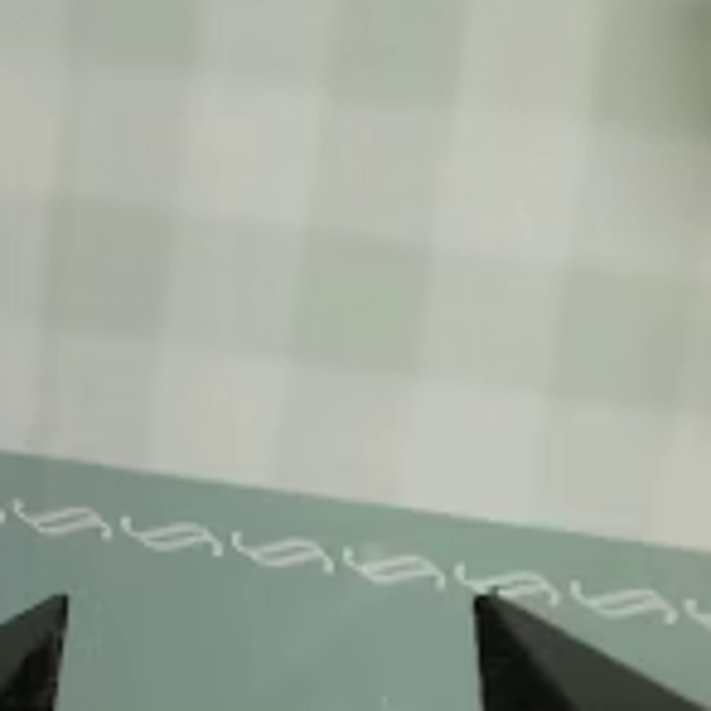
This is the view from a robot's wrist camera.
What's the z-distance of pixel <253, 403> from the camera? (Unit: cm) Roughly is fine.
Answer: 34 cm.
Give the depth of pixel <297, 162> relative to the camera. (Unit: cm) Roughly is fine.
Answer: 34 cm.
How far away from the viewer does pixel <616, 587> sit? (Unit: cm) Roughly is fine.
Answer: 35 cm.
